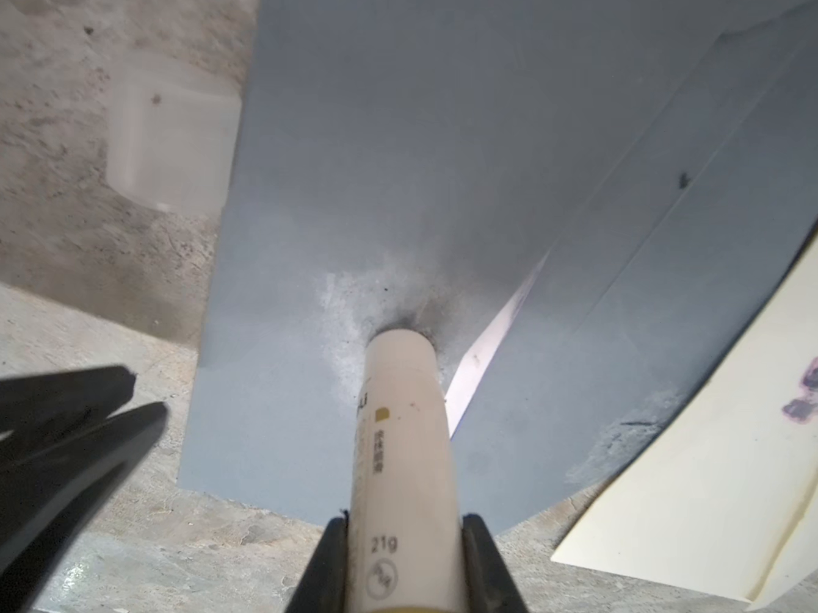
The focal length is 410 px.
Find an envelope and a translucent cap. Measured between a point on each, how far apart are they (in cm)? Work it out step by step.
Envelope: at (433, 134), depth ≈ 10.3 cm
Translucent cap: at (172, 146), depth ≈ 10.8 cm
Offset in the image plane ≈ 6.8 cm
Depth offset = 10.8 − 10.3 = 0.5 cm
Total distance = √(offset in the image plane² + depth offset²) = √(6.8² + 0.5²) = 6.8 cm
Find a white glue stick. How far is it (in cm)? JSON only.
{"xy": [404, 451], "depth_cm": 9.1}
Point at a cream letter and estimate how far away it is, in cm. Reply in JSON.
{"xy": [781, 419], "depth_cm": 14.0}
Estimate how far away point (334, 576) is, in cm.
7.2
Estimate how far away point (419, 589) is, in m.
0.07
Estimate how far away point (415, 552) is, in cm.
7.4
